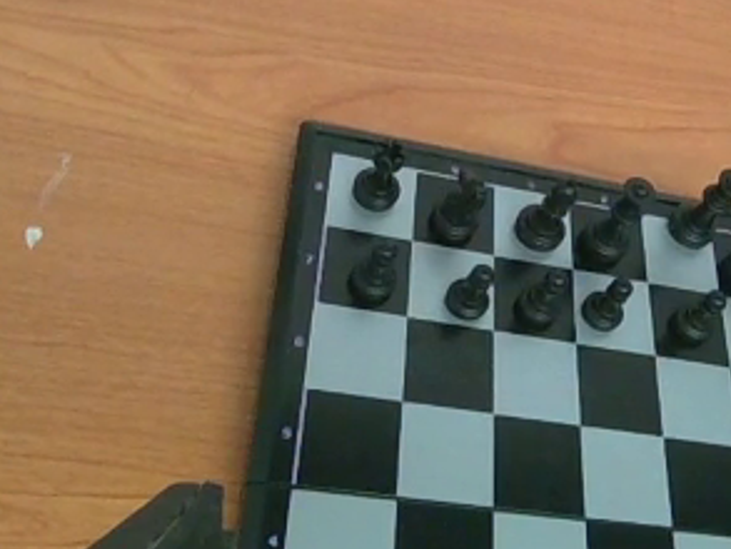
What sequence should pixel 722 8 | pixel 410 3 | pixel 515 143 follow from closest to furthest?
pixel 515 143 → pixel 410 3 → pixel 722 8

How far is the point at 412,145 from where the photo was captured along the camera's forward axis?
1.249 feet

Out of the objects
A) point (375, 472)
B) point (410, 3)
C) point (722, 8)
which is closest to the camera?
point (375, 472)

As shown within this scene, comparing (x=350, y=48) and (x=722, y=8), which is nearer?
(x=350, y=48)

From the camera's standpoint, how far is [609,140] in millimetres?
428

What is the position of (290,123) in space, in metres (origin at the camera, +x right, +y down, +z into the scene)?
(-0.029, -0.061, 0.394)

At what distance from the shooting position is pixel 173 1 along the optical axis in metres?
0.412

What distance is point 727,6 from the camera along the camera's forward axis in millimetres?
498

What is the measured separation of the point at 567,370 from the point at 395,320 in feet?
0.210

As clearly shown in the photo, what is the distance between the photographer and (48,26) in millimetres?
392

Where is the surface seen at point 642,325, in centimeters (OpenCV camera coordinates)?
(10.5, 1.9, 36.2)

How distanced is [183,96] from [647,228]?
0.192 meters

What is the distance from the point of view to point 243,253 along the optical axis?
1.183 feet

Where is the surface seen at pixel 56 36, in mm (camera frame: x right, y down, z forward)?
(-120, -94, 391)

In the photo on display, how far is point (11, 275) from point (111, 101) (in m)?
0.081

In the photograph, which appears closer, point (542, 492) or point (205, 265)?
point (542, 492)

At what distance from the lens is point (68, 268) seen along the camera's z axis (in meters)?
0.343

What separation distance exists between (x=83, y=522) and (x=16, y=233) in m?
0.103

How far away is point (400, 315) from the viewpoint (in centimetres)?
34.3

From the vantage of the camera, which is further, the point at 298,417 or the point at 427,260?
the point at 427,260

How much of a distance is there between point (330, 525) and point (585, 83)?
24.3 cm

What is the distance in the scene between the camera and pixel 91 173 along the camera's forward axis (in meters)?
0.363

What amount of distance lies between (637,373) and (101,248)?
7.67 inches
